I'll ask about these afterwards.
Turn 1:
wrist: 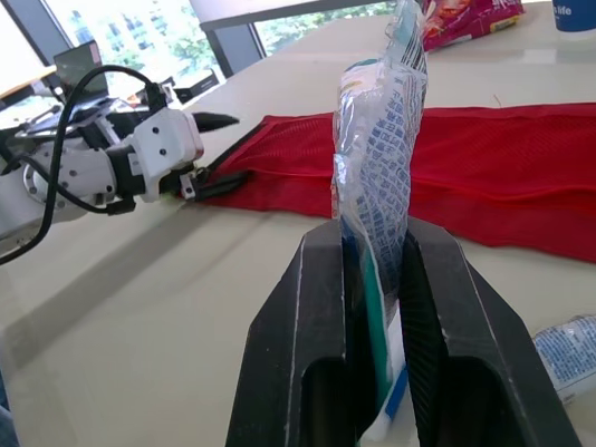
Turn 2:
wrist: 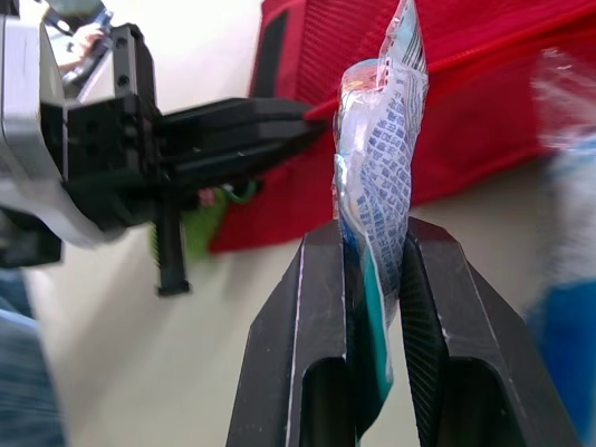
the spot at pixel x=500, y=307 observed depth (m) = 0.065
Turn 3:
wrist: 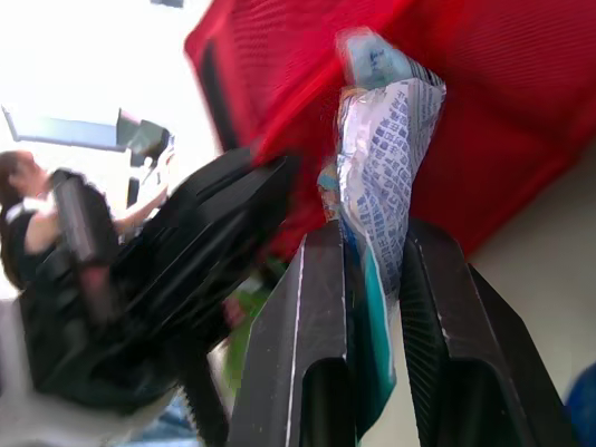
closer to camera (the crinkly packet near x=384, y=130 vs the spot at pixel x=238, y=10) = crinkly packet near x=384, y=130
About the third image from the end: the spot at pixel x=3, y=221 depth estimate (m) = 0.365
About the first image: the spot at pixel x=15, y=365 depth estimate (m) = 0.379
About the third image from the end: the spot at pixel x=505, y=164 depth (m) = 0.323
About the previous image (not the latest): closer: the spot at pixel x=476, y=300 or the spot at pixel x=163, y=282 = spot at pixel x=476, y=300
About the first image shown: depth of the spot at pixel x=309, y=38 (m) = 0.863
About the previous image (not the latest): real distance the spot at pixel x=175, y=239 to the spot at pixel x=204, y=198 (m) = 0.034
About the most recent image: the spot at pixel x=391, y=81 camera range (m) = 0.087
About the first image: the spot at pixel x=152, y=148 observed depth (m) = 0.401
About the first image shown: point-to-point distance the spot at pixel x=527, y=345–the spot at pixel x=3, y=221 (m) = 0.408
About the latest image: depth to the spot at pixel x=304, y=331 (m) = 0.061
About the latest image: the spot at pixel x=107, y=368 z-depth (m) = 0.135
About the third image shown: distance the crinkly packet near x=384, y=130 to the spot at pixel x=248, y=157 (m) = 0.056
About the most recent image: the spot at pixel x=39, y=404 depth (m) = 0.131
